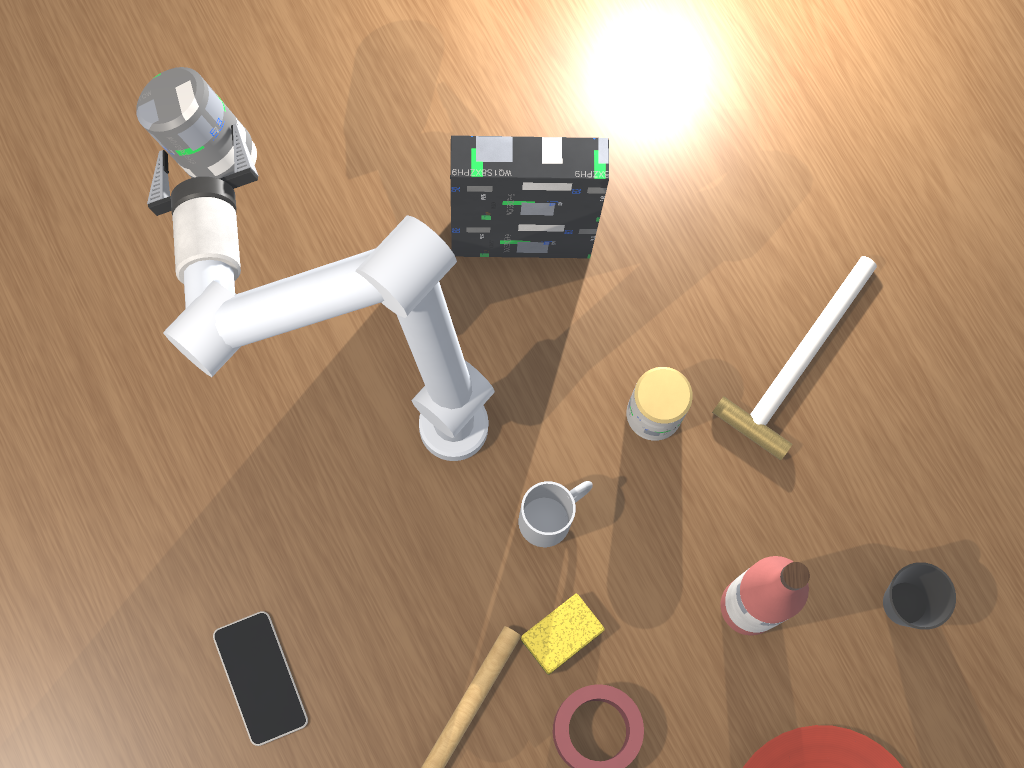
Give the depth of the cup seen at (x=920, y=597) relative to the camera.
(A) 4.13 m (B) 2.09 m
B
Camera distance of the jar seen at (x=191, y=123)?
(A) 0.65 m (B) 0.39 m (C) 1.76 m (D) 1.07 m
C
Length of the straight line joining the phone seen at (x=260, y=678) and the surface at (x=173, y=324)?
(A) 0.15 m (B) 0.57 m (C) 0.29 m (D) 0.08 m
B
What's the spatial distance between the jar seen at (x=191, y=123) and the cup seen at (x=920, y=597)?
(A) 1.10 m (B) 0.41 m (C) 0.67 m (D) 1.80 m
A
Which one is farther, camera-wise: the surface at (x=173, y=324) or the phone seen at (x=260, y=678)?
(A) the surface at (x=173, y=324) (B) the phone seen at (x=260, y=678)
B
